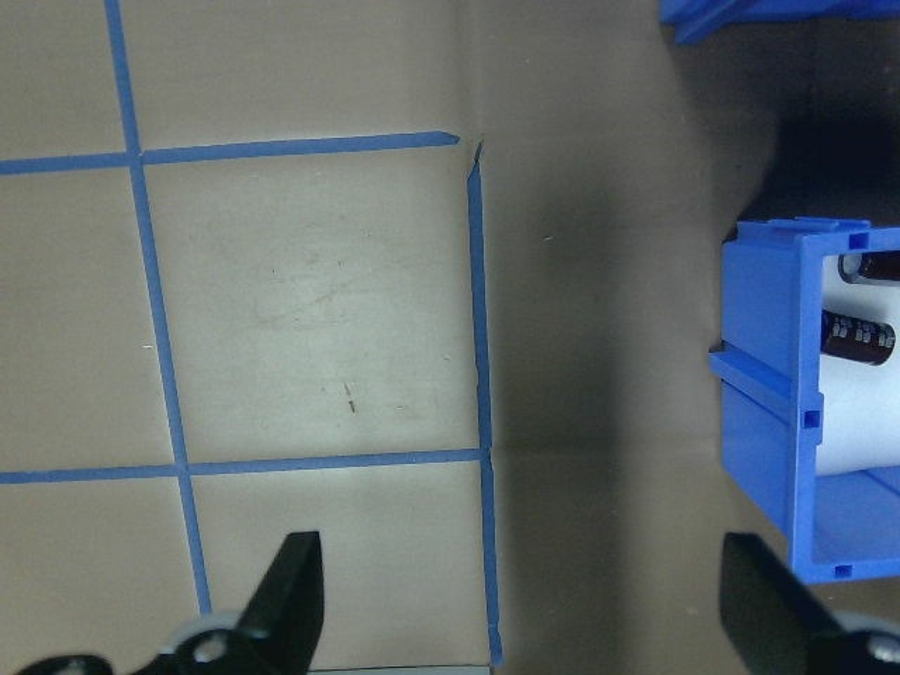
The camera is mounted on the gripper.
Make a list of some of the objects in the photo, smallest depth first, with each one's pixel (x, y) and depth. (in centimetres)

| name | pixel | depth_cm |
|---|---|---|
| blue plastic object | [845, 526] | 43.3 |
| dark cylindrical battery | [879, 269] | 44.2 |
| dark cylindrical battery | [843, 336] | 45.2 |

